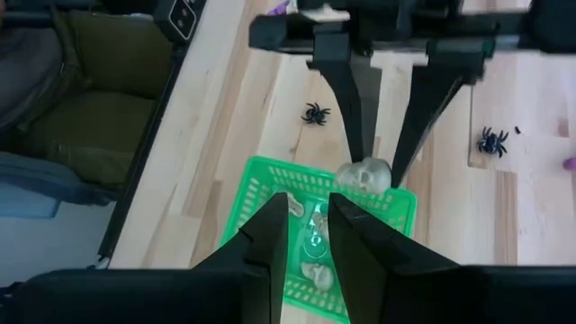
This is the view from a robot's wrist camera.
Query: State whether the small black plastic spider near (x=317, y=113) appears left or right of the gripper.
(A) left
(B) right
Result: (B) right
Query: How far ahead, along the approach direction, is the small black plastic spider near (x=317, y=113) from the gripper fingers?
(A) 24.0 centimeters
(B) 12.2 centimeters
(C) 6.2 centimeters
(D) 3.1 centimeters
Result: (A) 24.0 centimeters
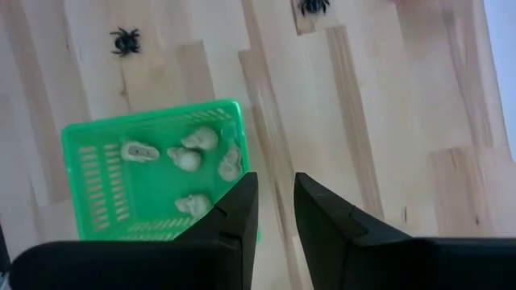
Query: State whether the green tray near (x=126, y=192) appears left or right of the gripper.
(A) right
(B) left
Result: (B) left
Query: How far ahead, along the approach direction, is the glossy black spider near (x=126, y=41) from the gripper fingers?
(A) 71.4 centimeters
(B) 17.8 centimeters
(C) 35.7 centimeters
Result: (B) 17.8 centimeters
